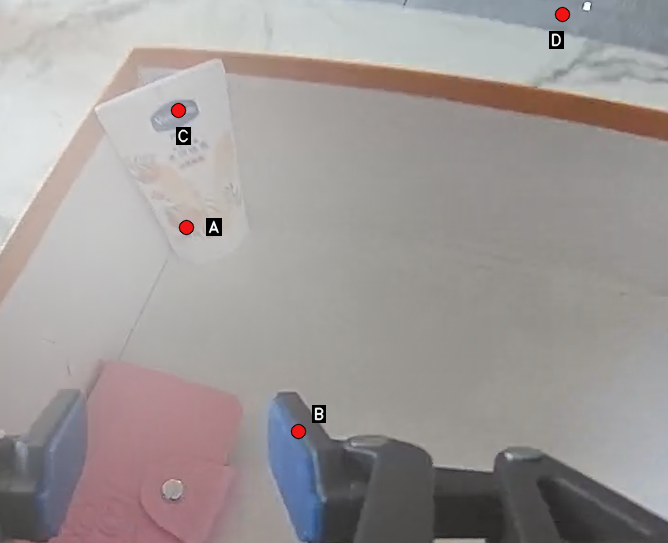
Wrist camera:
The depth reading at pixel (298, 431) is ten centimetres.
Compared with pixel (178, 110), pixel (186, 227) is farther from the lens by five centimetres.
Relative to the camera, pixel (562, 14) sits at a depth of one hundred twelve centimetres.
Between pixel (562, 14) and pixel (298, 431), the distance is one hundred nineteen centimetres.
